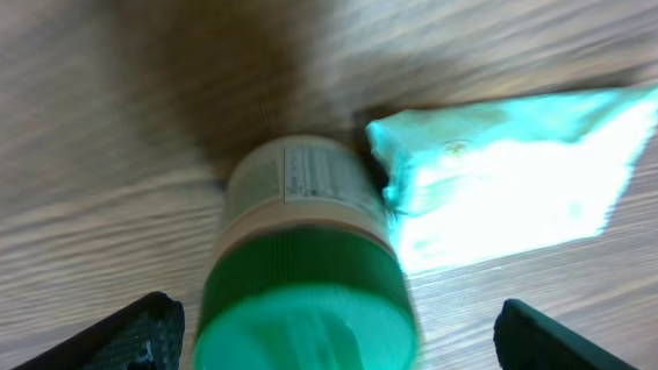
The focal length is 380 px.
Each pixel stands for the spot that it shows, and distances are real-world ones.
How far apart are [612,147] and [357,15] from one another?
11.7cm

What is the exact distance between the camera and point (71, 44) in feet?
0.44

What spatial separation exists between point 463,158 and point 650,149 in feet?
0.37

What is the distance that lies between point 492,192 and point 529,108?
0.04 m

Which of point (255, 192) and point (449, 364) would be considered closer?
point (255, 192)

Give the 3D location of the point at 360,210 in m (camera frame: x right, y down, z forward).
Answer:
(0.011, 0.008, 0.125)

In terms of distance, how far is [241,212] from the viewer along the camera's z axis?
125 millimetres

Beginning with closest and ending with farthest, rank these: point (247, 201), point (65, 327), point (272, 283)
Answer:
point (272, 283)
point (247, 201)
point (65, 327)

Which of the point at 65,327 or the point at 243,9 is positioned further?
the point at 65,327

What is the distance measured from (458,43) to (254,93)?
0.08 m

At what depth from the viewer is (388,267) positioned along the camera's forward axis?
0.11 m

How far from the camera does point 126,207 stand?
17.3 centimetres

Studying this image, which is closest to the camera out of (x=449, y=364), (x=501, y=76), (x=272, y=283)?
(x=272, y=283)

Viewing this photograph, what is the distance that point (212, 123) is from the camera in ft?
0.50

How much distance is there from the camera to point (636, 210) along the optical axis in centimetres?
20.0

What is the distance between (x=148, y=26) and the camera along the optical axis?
5.18 inches

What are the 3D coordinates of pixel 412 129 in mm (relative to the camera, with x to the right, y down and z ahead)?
(31, -21, 141)

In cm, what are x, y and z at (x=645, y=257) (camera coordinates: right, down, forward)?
(19.2, 4.4, 22.3)

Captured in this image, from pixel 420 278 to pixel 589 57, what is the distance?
0.14m

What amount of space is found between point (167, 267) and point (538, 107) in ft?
0.62

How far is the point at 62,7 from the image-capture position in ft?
0.41

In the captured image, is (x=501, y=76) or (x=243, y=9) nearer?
(x=243, y=9)

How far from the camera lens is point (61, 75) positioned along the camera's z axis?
0.14 m
